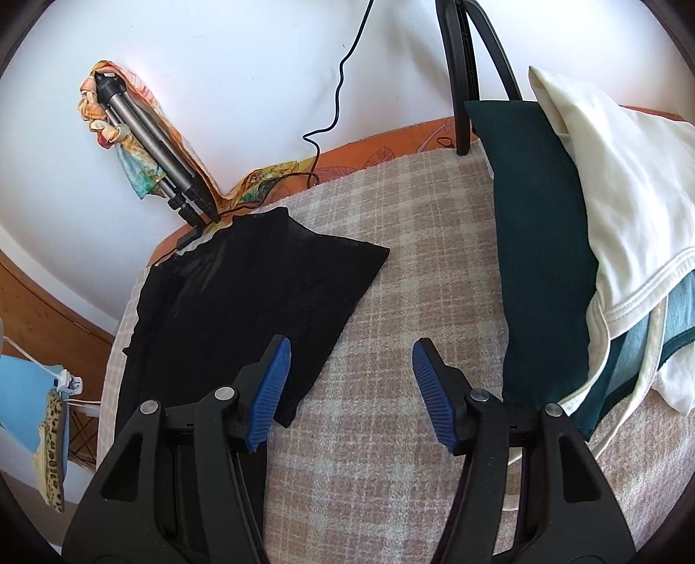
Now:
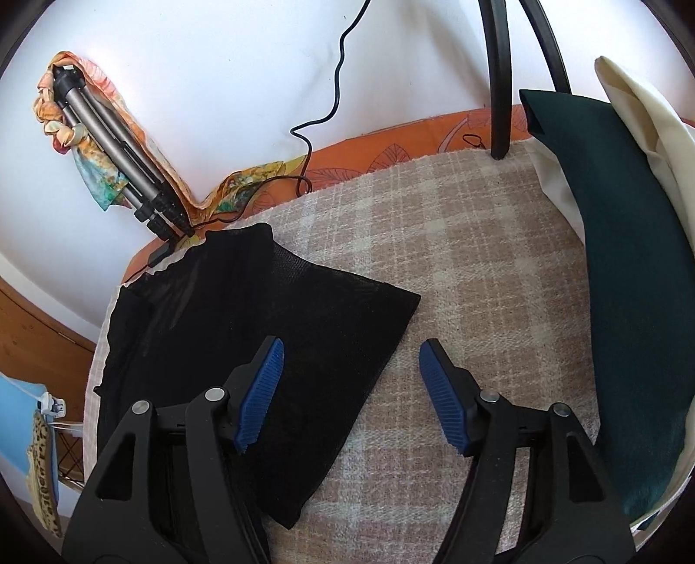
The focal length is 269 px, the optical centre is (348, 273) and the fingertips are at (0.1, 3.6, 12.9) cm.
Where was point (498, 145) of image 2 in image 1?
[461, 144]
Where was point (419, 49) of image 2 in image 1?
[403, 69]
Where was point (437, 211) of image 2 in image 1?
[408, 195]
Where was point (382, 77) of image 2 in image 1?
[373, 93]
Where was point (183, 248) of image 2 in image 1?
[211, 232]
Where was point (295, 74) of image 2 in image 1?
[304, 90]
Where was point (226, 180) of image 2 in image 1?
[249, 176]
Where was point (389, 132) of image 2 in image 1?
[381, 138]
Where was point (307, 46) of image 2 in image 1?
[314, 68]
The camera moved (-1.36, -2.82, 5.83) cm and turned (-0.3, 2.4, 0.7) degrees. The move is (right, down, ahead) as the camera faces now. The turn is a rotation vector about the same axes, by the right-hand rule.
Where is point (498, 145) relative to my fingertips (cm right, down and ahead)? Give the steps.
In image 1: (461, 144)
Lens distortion: too large to triangulate
Estimated depth ≈ 14.6 cm
Right of the camera ≈ 10.2 cm
Down from the camera ≈ -8.7 cm
Offset = (right, down, depth) - fingertips = (10.2, -8.7, 14.6) - (0.1, 3.6, 12.9) = (10.1, -12.3, 1.7) cm
Would the fingertips close on that exact spot? no
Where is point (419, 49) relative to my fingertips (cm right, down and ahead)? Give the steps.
In image 1: (403, 69)
Lens distortion: too large to triangulate
Estimated depth ≈ 16.3 cm
Right of the camera ≈ 6.0 cm
Down from the camera ≈ -19.2 cm
Offset = (right, down, depth) - fingertips = (6.0, -19.2, 16.3) - (0.1, 3.6, 12.9) = (5.9, -22.8, 3.4) cm
Would the fingertips close on that exact spot? no
